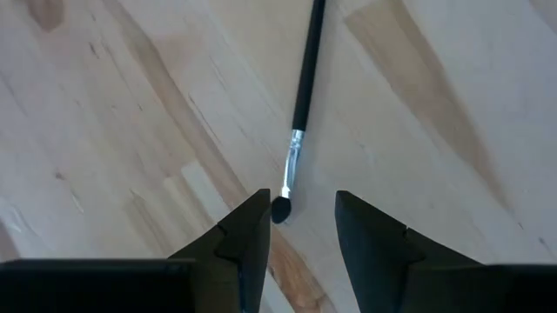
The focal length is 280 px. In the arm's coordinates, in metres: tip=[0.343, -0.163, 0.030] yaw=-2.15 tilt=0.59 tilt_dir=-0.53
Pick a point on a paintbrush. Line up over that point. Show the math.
Paintbrush: pixel (281, 205)
Going straight down, the gripper lands at: (304, 210)
Gap right in the picture ≈ -0.011 m
Gap up in the picture ≈ 0.002 m
Picture right, in the arm's axes = (cos(yaw), sin(yaw)) = (cos(-2.15), sin(-2.15)) = (-0.547, -0.837)
Picture up, in the arm's axes = (-sin(yaw), cos(yaw)) = (0.837, -0.547)
Move = gap right × picture right + gap up × picture up = -0.011 × (-0.547, -0.837) + 0.002 × (0.837, -0.547) = (0.008, 0.008) m
Goal = tip + move = (0.343, -0.163) + (0.008, 0.008) = (0.351, -0.155) m
Length of the move = √(0.008² + 0.008²) = 0.011 m
Lined up already (within 0.02 m)? 0.011 < 0.02, so yes
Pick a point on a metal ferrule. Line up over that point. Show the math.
Metal ferrule: pixel (297, 139)
Going straight down, the gripper lands at: (304, 210)
Gap right in the picture ≈ -0.003 m
Gap up in the picture ≈ 0.032 m
Picture right, in the arm's axes = (cos(yaw), sin(yaw)) = (cos(-2.15), sin(-2.15)) = (-0.547, -0.837)
Picture up, in the arm's axes = (-sin(yaw), cos(yaw)) = (0.837, -0.547)
Move = gap right × picture right + gap up × picture up = -0.003 × (-0.547, -0.837) + 0.032 × (0.837, -0.547) = (0.028, -0.015) m
Goal = tip + move = (0.343, -0.163) + (0.028, -0.015) = (0.371, -0.178) m
Length of the move = √(0.028² + (-0.015)²) = 0.032 m
Lined up already (within 0.02 m)? 0.032 ≥ 0.02, so no
